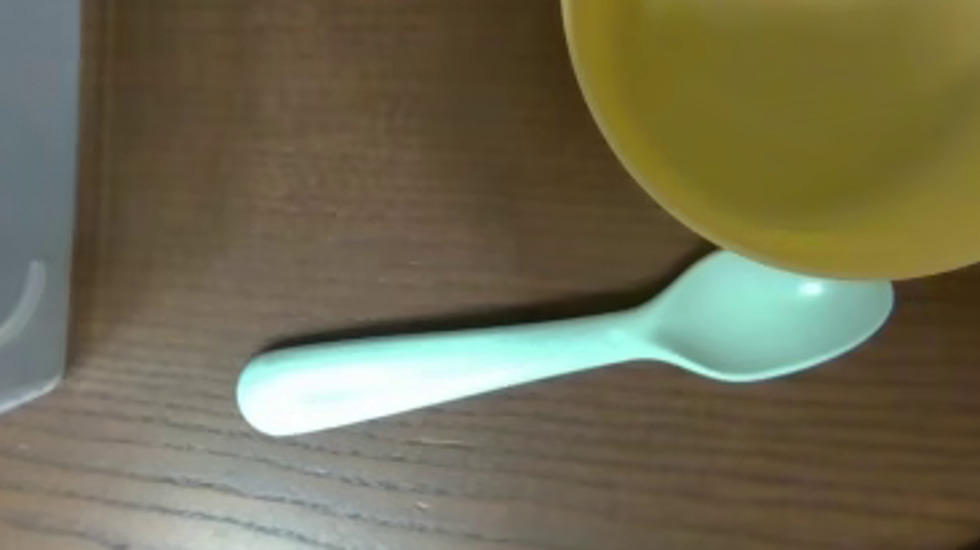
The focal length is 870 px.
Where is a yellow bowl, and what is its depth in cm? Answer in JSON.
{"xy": [882, 62], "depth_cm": 20.5}
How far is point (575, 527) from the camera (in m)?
0.226
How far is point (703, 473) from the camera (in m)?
0.221
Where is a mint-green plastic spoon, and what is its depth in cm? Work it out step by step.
Location: (746, 324)
Edges: (241, 374), (893, 298)
Size in the image = √((893 - 241)² + (374 - 298)²) = 656 px
Physical size ≈ 16.1 cm
Depth = focal length × physical size / size in the image = 870 × 16.1 / 656 = 21.4 cm
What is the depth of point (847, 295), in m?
0.204
